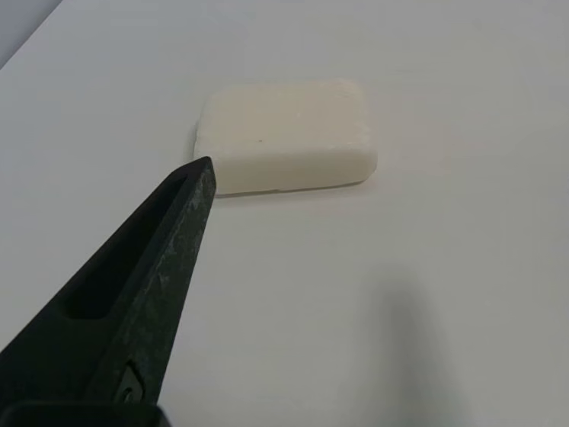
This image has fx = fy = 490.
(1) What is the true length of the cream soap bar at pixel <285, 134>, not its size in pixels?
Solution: ~8.4 cm
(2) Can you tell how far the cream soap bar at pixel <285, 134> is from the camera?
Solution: ~23.0 cm
